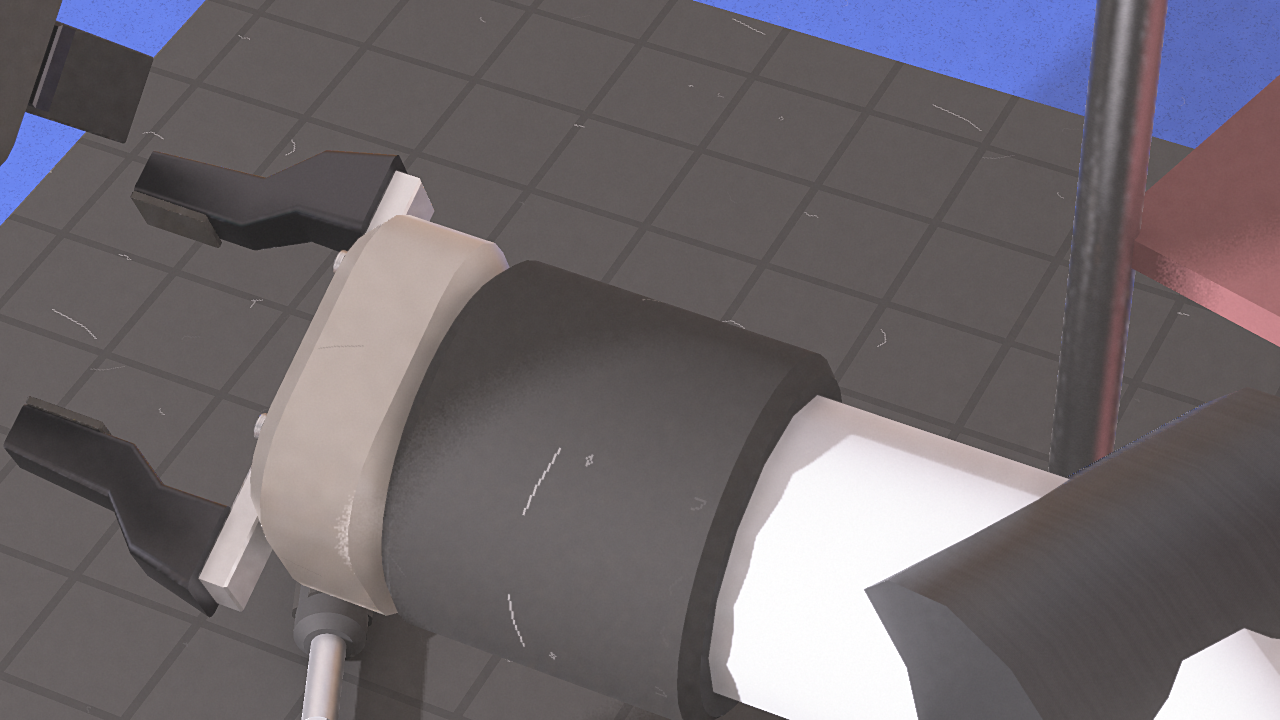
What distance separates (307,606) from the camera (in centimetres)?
95.8

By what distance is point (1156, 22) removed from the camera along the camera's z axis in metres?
0.659

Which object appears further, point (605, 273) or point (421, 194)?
point (605, 273)

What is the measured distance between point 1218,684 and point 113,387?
51.6 centimetres

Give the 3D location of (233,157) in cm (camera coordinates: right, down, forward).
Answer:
(-12.4, -6.2, 111.5)

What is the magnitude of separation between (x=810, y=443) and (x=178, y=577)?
11.8cm

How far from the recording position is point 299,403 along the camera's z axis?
646 millimetres

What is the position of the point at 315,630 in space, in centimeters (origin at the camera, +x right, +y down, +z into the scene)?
(-8.5, 7.1, 95.4)

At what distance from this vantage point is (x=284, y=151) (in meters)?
1.117

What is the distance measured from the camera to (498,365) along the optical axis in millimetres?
637

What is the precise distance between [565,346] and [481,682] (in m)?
0.337

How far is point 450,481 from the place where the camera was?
0.634m

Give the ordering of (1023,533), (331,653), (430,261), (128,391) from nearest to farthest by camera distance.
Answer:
(1023,533)
(430,261)
(331,653)
(128,391)

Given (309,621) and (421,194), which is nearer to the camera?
(421,194)

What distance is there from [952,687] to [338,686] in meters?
0.364

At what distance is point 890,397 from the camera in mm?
1039

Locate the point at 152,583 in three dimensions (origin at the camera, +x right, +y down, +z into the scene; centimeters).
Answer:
(-13.2, 6.0, 98.8)

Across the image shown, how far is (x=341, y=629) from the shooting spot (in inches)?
37.57

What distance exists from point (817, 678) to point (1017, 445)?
1.331ft

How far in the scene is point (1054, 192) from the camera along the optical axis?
110.2 centimetres

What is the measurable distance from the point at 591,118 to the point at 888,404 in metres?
0.152

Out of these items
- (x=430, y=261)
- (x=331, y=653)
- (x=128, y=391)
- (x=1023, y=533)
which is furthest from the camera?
(x=128, y=391)

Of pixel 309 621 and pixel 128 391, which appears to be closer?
pixel 309 621
